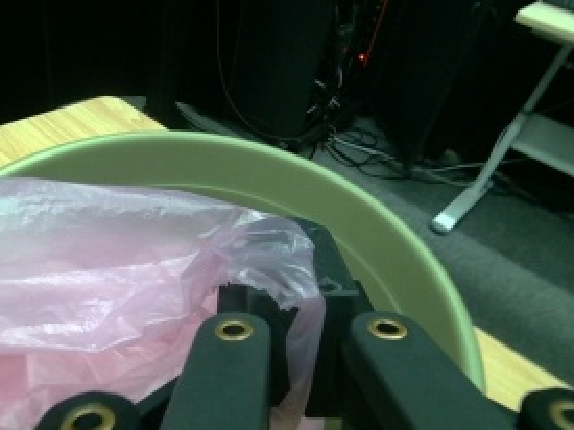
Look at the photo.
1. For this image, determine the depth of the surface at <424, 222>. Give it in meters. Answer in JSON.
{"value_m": 1.72}
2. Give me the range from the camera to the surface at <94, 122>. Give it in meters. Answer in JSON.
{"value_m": 0.59}
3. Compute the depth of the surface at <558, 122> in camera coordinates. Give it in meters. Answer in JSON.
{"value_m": 1.79}
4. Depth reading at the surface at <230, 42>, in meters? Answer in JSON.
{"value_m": 1.53}
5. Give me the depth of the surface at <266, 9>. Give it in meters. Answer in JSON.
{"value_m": 1.46}
